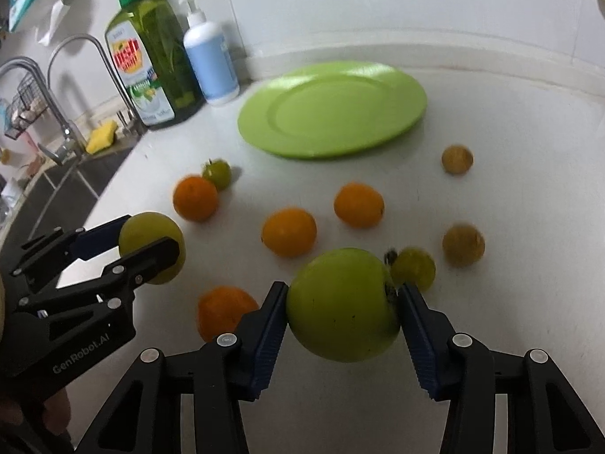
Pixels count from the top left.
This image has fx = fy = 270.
front-most of the dish soap bottle at column 205, row 43, the orange at column 289, row 231	the orange
width across the orange at column 289, row 231	3.8 cm
